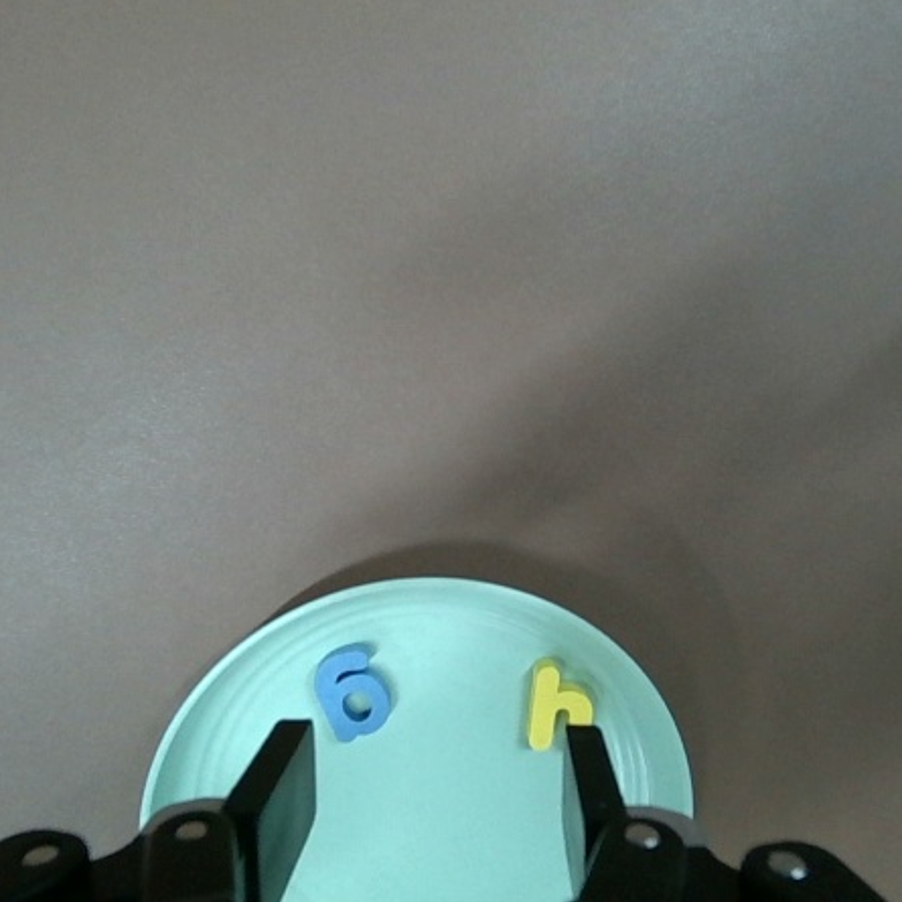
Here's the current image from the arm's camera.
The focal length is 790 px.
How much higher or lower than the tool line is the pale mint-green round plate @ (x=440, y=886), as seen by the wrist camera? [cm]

Down 10.9 cm

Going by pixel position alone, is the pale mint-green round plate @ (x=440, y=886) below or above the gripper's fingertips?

Below

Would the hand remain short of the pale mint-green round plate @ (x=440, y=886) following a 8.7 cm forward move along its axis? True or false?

True

